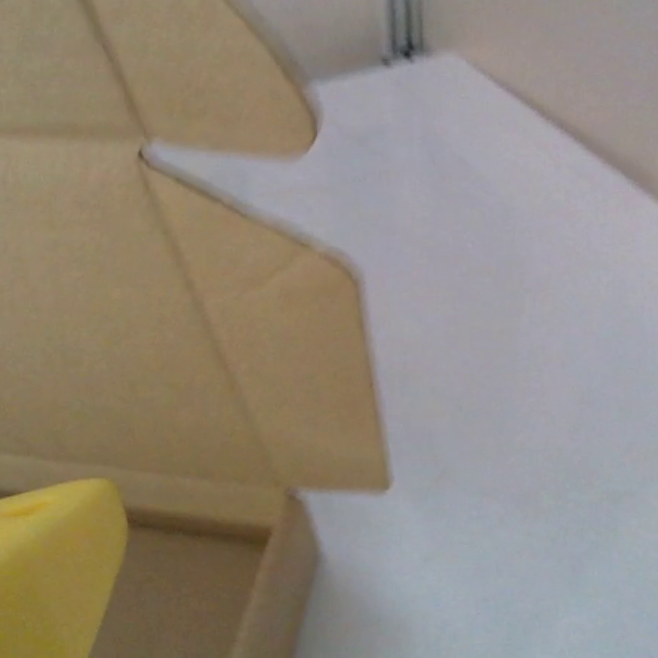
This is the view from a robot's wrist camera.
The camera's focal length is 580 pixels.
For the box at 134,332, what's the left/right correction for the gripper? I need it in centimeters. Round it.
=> Looks like 8 centimeters left.
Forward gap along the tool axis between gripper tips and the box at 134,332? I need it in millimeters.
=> It's 76 millimeters.
